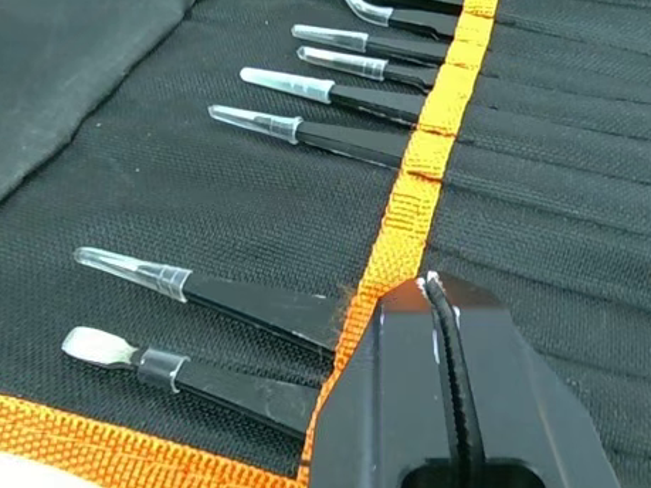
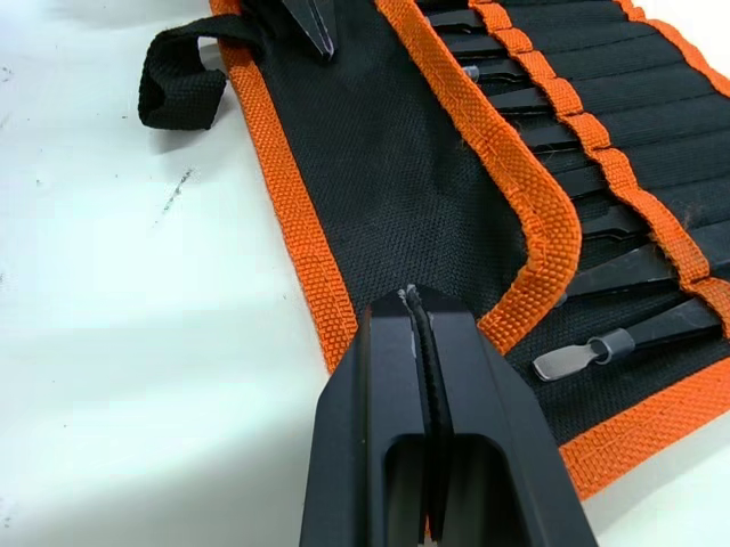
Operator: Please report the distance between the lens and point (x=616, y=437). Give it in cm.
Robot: Around 9.2 centimetres.
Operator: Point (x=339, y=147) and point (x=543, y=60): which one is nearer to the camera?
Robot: Point (x=339, y=147).
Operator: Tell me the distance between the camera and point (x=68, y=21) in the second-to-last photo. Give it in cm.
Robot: Around 15.9 centimetres.
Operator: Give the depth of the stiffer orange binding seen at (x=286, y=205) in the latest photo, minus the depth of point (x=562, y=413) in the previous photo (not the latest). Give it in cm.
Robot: 5.6 centimetres.
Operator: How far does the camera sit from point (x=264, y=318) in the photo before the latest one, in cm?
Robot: Around 10.7 centimetres.
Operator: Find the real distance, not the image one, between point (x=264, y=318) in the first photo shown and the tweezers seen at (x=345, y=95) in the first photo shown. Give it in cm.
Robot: Around 6.6 centimetres.
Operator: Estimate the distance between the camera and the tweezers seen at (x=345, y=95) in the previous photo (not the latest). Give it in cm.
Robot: Around 14.4 centimetres.
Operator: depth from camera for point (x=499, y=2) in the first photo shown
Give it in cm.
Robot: Around 16.2 centimetres.
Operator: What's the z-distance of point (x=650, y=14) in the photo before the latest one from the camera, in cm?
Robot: Around 15.3 centimetres.
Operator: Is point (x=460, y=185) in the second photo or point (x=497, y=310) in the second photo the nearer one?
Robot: Point (x=497, y=310) in the second photo.
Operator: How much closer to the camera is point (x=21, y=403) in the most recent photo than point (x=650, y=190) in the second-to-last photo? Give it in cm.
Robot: 3.2 centimetres.
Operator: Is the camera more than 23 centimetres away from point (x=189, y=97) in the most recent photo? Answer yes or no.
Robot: No.
